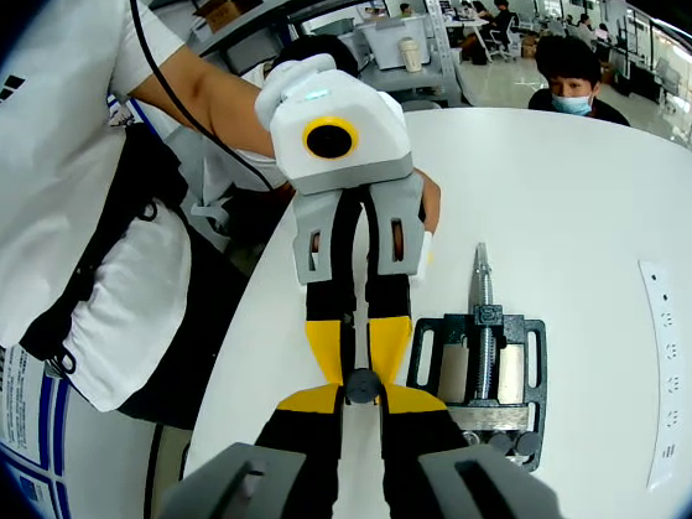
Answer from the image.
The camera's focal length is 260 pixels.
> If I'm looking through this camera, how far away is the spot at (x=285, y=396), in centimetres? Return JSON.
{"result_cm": 25.8}
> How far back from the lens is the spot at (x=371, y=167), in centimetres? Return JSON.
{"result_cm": 14.2}
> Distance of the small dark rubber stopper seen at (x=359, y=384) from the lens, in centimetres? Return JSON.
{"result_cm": 11.9}
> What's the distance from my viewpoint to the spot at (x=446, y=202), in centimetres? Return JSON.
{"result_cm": 34.6}
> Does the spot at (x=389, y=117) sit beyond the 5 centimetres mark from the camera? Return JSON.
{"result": true}
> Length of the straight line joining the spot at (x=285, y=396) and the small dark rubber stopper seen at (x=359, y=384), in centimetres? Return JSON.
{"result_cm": 18.3}
